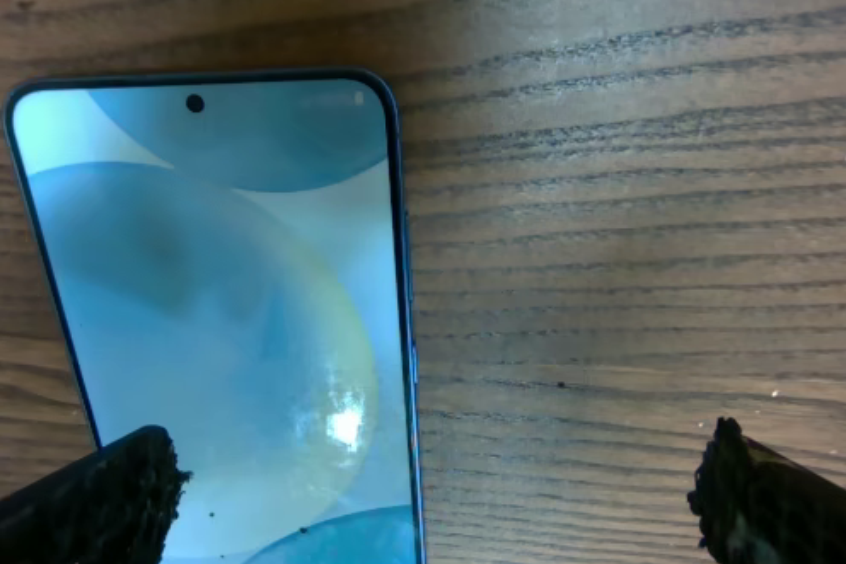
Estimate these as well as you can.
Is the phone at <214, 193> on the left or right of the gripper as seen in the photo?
left
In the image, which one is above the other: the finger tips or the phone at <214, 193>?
the phone at <214, 193>
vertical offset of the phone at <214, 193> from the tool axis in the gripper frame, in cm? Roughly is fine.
up 4 centimetres
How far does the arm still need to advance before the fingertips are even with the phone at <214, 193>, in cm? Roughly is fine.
3 centimetres
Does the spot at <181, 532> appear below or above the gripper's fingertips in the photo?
below
